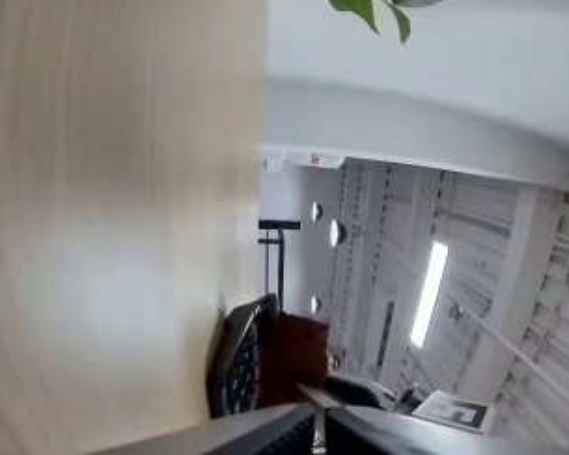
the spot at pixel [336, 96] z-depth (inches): 46.9
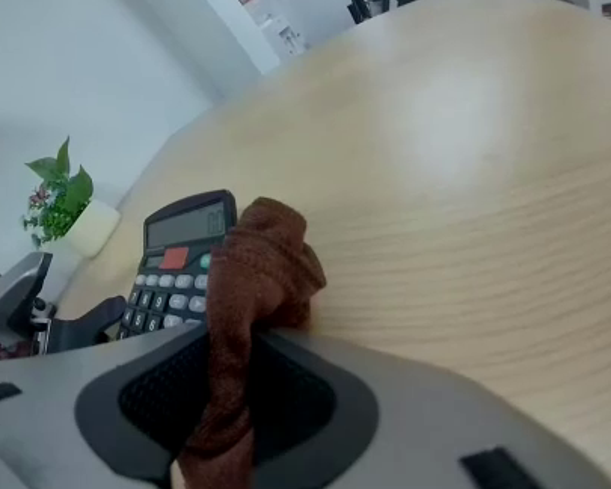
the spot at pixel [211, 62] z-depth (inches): 32.7
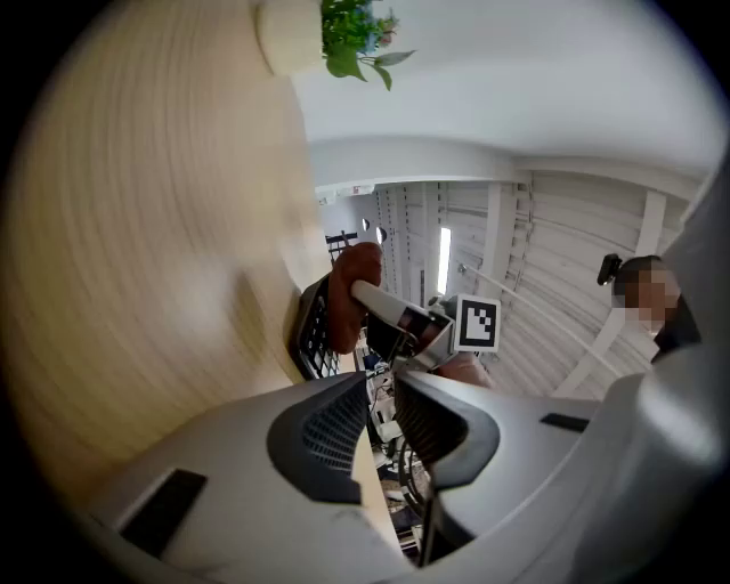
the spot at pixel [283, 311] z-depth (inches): 6.2
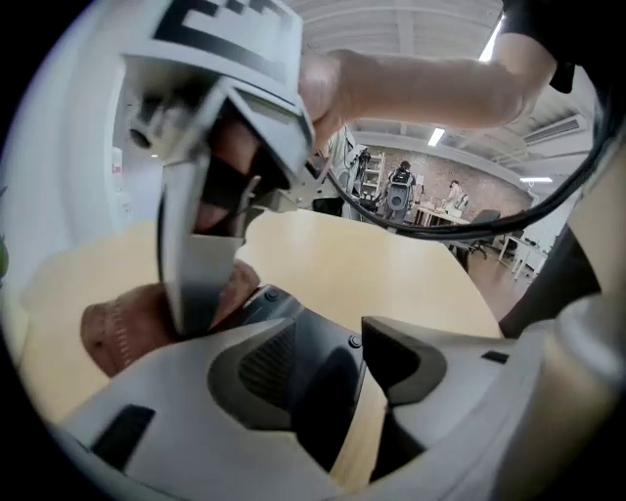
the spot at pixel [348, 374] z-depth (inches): 2.9
